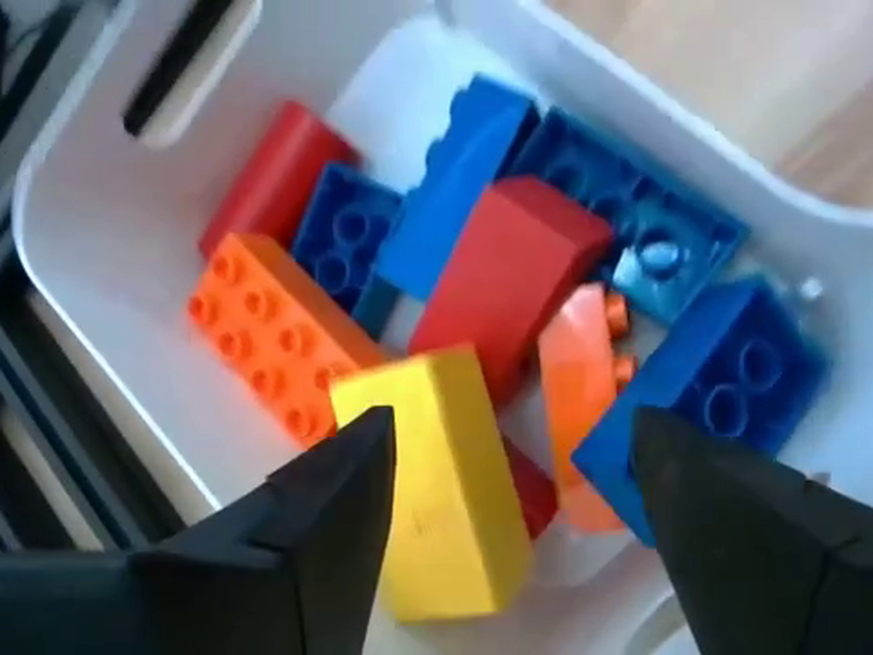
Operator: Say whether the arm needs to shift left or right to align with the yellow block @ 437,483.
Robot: Left
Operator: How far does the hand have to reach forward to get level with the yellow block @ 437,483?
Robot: ~20 millimeters
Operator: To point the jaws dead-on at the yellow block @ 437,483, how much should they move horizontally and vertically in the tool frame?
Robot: 15 millimeters left; 24 millimeters down
